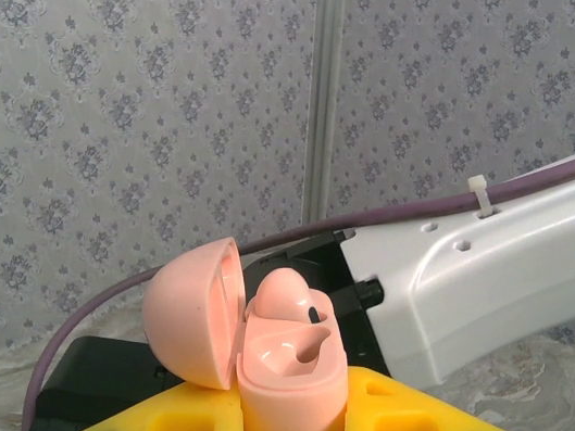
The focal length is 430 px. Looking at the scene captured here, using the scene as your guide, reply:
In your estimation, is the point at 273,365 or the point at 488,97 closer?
the point at 273,365

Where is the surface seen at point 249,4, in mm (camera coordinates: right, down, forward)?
(-64, -353, 726)

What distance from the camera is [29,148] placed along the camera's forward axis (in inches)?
21.12

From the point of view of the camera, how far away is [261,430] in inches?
2.73

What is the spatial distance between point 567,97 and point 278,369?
0.711 meters

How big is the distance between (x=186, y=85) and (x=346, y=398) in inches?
26.51

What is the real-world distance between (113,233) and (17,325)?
0.587 feet

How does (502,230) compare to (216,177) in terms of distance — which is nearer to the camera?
(502,230)

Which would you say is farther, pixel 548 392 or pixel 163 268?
pixel 548 392

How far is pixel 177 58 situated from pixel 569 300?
0.628m

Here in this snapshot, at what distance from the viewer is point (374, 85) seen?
0.831 metres

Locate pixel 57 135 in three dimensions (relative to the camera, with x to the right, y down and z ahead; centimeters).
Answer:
(-30.0, -10.5, 55.7)

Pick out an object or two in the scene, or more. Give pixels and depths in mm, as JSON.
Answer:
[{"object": "pale pink charging case", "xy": [294, 407], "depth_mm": 67}]

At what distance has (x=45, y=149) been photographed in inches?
21.65

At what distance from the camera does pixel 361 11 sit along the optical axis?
2.670 feet

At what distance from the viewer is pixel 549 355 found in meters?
0.604

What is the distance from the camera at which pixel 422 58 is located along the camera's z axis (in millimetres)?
756

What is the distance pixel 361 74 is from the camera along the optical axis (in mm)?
846
